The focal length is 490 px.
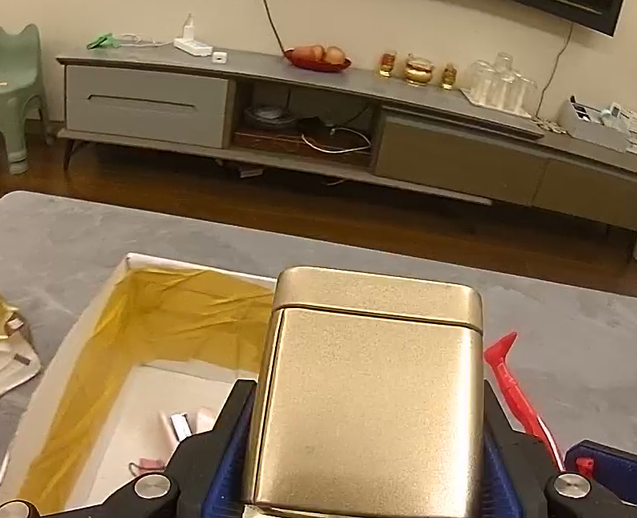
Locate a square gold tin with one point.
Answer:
(365,398)

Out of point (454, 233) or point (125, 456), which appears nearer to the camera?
point (125, 456)

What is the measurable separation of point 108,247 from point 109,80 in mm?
1149

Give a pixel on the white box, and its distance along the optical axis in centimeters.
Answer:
(41, 409), 24.1 centimeters

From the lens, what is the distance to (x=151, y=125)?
154.3cm

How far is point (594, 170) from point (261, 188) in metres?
1.19

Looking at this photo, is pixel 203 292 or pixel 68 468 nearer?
pixel 68 468

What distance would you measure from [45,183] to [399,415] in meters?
1.84

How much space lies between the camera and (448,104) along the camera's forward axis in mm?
1535

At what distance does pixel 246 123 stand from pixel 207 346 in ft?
4.47

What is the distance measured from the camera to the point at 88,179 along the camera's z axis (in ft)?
5.39

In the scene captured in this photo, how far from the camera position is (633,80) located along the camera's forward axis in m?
1.64

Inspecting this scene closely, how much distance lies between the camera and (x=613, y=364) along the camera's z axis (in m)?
0.52

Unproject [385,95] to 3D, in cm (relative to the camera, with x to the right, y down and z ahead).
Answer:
(20.5, -51.5, 147.3)

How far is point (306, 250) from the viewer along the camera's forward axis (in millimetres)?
624

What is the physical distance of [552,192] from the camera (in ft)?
5.11

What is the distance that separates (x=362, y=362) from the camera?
0.09 m

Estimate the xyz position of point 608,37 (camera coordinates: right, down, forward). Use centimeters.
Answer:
(113.6, -89.3, 156.0)

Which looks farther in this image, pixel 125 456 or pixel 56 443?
pixel 125 456
